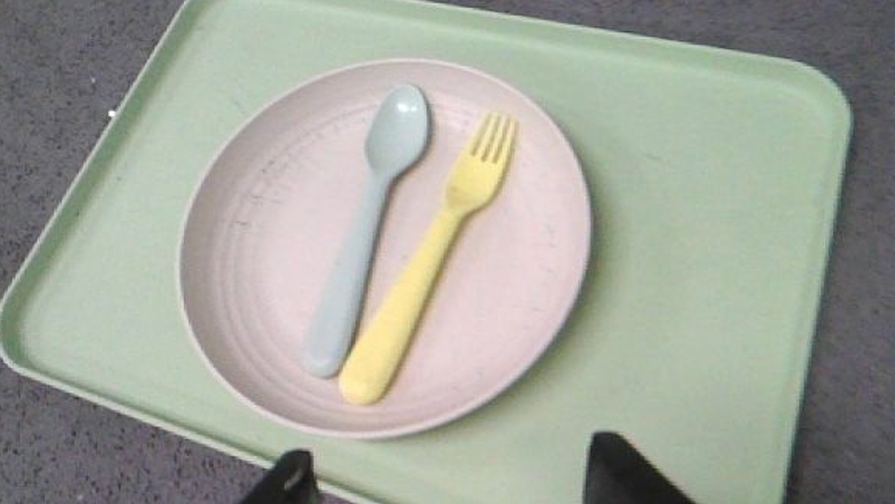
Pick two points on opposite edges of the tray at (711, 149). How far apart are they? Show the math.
Physical size ≈ 38.4 cm
Opposite edges: (57, 211), (808, 349)
Size in pixels = √((808 − 57)² + (349 − 211)²) = 764 px
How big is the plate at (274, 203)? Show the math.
Physical size ≈ 20.0 cm
Opposite edges: (181, 248), (588, 248)
Size in pixels = 588 − 181 = 407 px
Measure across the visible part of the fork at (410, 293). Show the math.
Physical size ≈ 16.8 cm
Opposite edges: (352, 400), (509, 116)
Size in pixels = √((509 − 352)² + (400 − 116)²) = 325 px
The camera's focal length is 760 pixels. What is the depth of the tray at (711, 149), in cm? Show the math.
Distance = focal length × physical size ÷ size in pixels = 760 × 38.4 ÷ 764 = 38.2 cm
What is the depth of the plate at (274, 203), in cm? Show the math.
Distance = focal length × physical size ÷ size in pixels = 760 × 20.0 ÷ 407 = 37.3 cm
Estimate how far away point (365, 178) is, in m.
0.409
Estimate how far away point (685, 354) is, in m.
0.337
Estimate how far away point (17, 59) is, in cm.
49.9
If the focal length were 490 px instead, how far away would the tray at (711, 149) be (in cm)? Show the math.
Distance = focal length × physical size ÷ size in pixels = 490 × 38.4 ÷ 764 = 24.6 cm
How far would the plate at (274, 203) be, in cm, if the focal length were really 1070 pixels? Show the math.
Distance = focal length × physical size ÷ size in pixels = 1070 × 20.0 ÷ 407 = 52.6 cm
